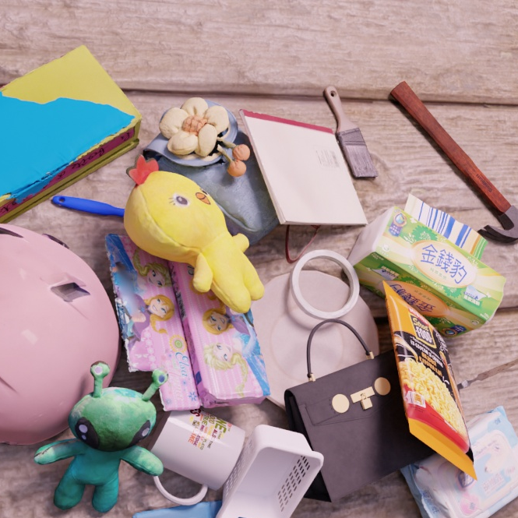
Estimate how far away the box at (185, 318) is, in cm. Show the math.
Opposite edges: (128, 238), (167, 411)
True size across the line of sight: about 20.6 cm
Apparent size = sqrt((167 - 128)^2 + (411 - 238)^2) = 177 px
Focal length: about 710 px
Depth = focal length * true size / apparent size = 710 * 20.6 / 177 = 82.6 cm
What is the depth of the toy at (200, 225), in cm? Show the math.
Opposite edges: (131, 190), (264, 291)
True size across the line of sight: about 19.1 cm
Apparent size = sqrt((264 - 131)^2 + (291 - 190)^2) = 167 px
Depth = focal length * true size / apparent size = 710 * 19.1 / 167 = 81.2 cm
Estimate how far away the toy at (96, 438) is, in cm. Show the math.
Opposite edges: (102, 361), (102, 513)
True size across the line of sight: about 16.0 cm
Apparent size = 513 - 361 = 152 px
Depth = focal length * true size / apparent size = 710 * 16.0 / 152 = 74.7 cm
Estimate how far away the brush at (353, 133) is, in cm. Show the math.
Opposite edges: (328, 86), (368, 178)
True size across the line of sight: about 14.6 cm
Apparent size = sqrt((368 - 328)^2 + (178 - 86)^2) = 100 px
Depth = focal length * true size / apparent size = 710 * 14.6 / 100 = 103.7 cm
